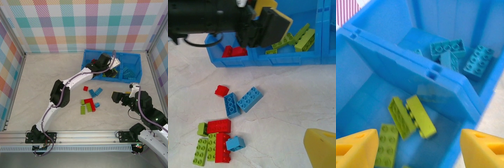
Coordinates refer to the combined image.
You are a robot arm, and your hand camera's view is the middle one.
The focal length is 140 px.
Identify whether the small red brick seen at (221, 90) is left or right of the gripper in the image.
Left

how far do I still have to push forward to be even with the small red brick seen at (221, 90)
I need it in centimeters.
Approximately 29.3 centimeters

